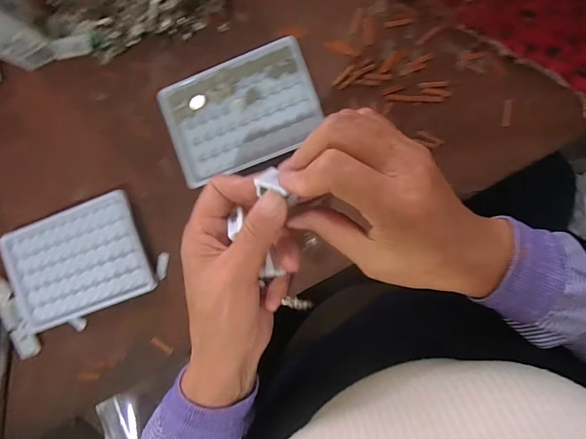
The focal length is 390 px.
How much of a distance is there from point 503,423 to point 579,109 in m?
0.245

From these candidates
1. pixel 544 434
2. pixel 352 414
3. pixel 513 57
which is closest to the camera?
pixel 544 434

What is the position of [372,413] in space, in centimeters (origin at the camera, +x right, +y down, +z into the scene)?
(5.1, 12.4, 24.9)

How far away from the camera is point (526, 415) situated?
205 mm

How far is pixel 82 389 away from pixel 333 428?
264 mm

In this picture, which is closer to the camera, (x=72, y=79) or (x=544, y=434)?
(x=544, y=434)

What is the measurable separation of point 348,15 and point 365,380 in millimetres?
299

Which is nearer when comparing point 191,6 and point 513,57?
point 513,57

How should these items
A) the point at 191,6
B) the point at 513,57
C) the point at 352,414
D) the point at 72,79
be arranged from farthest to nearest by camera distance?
the point at 72,79
the point at 191,6
the point at 513,57
the point at 352,414

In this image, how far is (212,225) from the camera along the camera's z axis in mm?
271

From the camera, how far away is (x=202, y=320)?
26.0cm

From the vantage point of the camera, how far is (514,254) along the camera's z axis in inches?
9.42

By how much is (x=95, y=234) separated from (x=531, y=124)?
39.1cm

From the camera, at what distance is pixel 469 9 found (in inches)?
12.03

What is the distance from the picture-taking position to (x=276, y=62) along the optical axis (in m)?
0.339

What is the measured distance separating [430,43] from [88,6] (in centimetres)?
30.5

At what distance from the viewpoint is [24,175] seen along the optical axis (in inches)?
15.57

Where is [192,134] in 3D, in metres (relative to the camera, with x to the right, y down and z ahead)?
(-0.091, -0.077, 0.353)

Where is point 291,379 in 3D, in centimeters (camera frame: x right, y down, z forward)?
(-0.1, 14.5, 35.7)

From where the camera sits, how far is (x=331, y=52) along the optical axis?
1.099 ft

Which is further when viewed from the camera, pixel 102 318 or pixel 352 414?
pixel 102 318

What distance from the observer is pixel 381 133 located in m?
0.223

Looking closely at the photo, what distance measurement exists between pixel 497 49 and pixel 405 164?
7.02 inches
